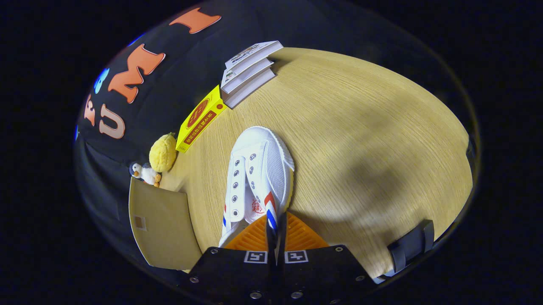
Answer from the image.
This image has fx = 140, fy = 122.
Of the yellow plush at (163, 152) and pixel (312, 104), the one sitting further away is the yellow plush at (163, 152).
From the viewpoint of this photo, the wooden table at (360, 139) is 0.143 metres away.
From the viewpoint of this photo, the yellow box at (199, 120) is 0.367 metres away.
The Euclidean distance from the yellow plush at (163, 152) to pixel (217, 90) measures 0.343 metres.
